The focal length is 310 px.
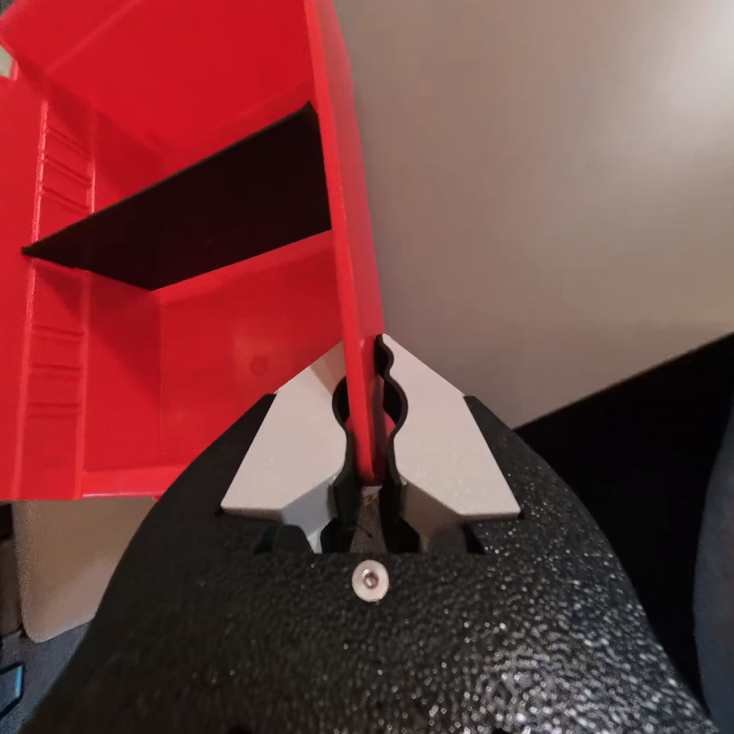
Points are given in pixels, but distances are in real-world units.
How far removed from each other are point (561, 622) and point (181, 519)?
0.068 metres

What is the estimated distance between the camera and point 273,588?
4.9 cm

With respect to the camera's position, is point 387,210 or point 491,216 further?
point 387,210

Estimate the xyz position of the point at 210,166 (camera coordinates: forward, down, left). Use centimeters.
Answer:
(14.2, -9.2, 7.2)

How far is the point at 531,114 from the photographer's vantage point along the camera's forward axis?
0.609 ft

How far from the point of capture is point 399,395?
0.319 feet

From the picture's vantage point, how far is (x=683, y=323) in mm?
148

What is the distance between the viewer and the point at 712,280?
0.147 m

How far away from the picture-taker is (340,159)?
0.110 meters

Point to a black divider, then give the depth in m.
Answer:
[186,222], 0.177 m

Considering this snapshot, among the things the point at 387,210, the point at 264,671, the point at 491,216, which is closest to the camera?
the point at 264,671

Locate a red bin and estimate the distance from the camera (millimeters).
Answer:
(186, 357), 237 millimeters

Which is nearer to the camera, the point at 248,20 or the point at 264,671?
the point at 264,671

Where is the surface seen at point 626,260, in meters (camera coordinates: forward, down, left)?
(0.159, -0.055, -0.134)

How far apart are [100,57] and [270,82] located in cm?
10.8

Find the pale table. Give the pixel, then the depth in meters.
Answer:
(536, 179), 0.179 meters

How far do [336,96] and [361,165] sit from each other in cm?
4.2

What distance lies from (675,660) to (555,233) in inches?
11.38

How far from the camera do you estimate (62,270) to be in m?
0.197

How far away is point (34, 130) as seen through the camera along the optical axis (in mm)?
196
